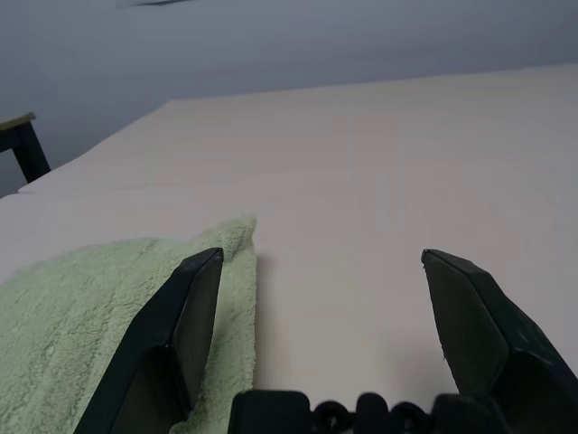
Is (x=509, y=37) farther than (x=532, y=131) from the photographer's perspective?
Yes

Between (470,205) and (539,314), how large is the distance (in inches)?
5.45

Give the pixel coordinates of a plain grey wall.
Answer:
(298, 41)

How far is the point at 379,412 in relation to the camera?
0.198ft

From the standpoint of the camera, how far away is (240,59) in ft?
3.030

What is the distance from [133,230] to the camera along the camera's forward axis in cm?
36.1

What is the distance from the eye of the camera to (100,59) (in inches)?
39.84

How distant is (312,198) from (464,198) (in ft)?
0.488

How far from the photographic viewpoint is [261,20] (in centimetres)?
87.0

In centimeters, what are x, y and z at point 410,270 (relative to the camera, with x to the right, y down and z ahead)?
(8.7, 3.7, 25.5)

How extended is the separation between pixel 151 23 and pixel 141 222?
796 millimetres

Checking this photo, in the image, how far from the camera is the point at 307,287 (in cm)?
25.4

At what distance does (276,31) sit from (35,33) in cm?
70.4

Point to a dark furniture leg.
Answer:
(28, 150)

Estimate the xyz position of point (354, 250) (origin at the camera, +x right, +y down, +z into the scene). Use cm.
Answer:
(5.3, 2.5, 28.5)

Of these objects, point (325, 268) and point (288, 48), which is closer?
point (325, 268)

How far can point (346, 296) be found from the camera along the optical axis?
241mm

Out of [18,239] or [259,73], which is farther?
[259,73]

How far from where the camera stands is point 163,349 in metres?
0.075
